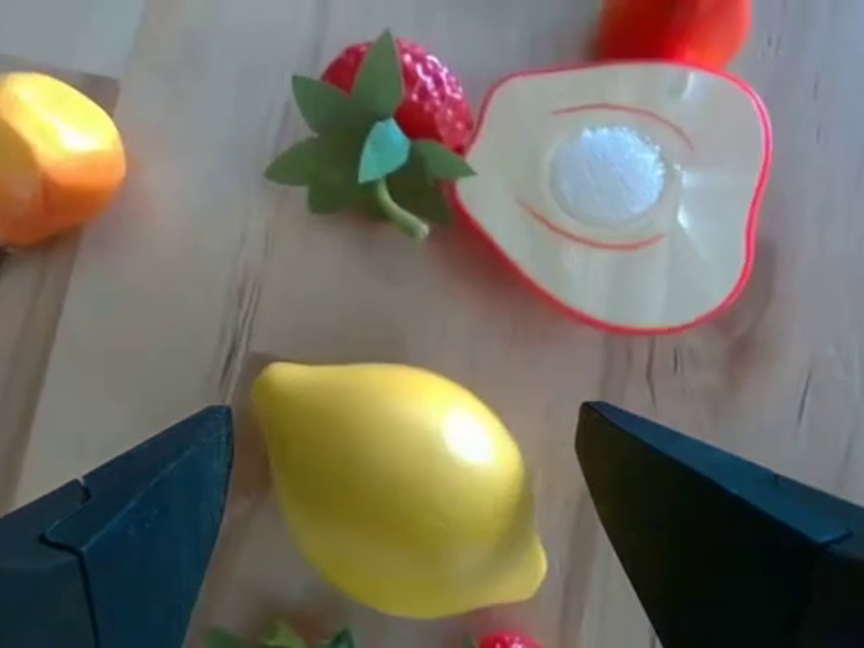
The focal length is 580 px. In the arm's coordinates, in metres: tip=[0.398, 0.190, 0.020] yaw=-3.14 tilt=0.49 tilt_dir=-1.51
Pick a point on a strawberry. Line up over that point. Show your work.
Strawberry: at (378, 103)
Going straight down, the gripper lands at: (417, 423)
Gap right in the image ~ -0.008 m
Gap up in the image ~ 0.059 m
Image right, in the arm's axes = (cos(yaw), sin(yaw)) = (cos(-3.14), sin(-3.14)) = (-1.000, -0.002)
Image up, in the arm's axes = (-sin(yaw), cos(yaw)) = (0.002, -1.000)
Move = gap right * image right + gap up * image up = -0.008 * (-1.000, -0.002) + 0.059 * (0.002, -1.000) = (0.008, -0.059) m
New position = tip + move = (0.398, 0.190) + (0.008, -0.059) = (0.406, 0.131) m
Distance to move = sqrt(0.008**2 + (-0.059)**2) = 0.060 m
Lined up before the move (within 0.02 m)? 0.060 >= 0.02, so no
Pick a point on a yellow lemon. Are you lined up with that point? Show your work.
Yellow lemon: at (400, 485)
Going straight down, the gripper lands at: (417, 423)
Gap right in the image ~ -0.004 m
Gap up in the image ~ -0.010 m
Image right, in the arm's axes = (cos(yaw), sin(yaw)) = (cos(-3.14), sin(-3.14)) = (-1.000, -0.002)
Image up, in the arm's axes = (-sin(yaw), cos(yaw)) = (0.002, -1.000)
Move = gap right * image right + gap up * image up = -0.004 * (-1.000, -0.002) + (-0.010) * (0.002, -1.000) = (0.004, 0.010) m
New position = tip + move = (0.398, 0.190) + (0.004, 0.010) = (0.402, 0.200) m
Distance to move = sqrt(0.004**2 + 0.010**2) = 0.011 m
Lined up (within 0.02 m)? 0.011 < 0.02, so yes
